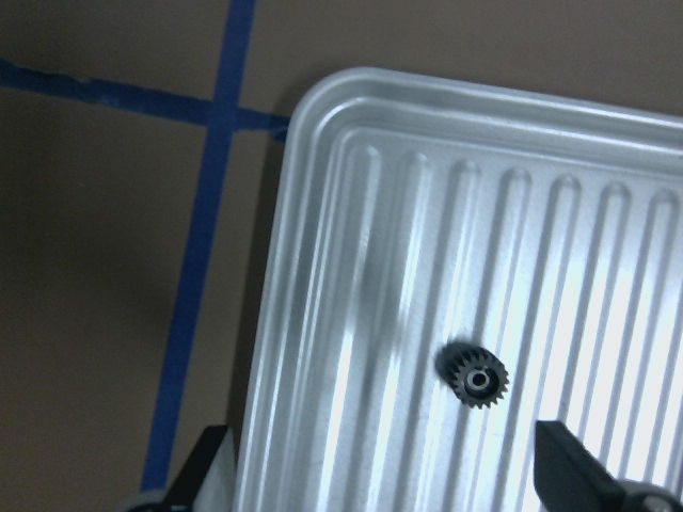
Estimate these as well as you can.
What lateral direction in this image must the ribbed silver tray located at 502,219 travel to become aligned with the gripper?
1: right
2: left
2
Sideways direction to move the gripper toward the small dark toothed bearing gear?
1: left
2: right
2
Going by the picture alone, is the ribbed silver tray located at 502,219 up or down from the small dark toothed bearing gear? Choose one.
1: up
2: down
1
